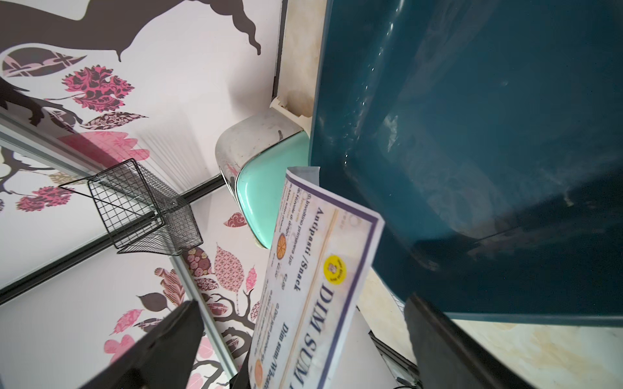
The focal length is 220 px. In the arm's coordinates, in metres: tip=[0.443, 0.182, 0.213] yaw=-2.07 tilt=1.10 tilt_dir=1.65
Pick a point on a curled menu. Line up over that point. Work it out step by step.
Curled menu: at (327, 231)
Spot straight below the gripper: (350, 278)
Error right in the picture ≈ -0.023 m
Error up in the picture ≈ 0.001 m
Picture right, in the arm's axes = (cos(yaw), sin(yaw)) = (cos(-2.07), sin(-2.07)) = (-0.479, -0.878)
Picture up, in the arm's axes = (-sin(yaw), cos(yaw)) = (0.878, -0.479)
Move = error right × picture right + error up × picture up = -0.023 × (-0.479, -0.878) + 0.001 × (0.878, -0.479) = (0.012, 0.020) m
Goal = tip + move = (0.443, 0.182) + (0.012, 0.020) = (0.455, 0.202) m
Length of the move = √(0.012² + 0.020²) = 0.023 m
Lined up to begin with (within 0.02 m)? 0.023 ≥ 0.02, so no
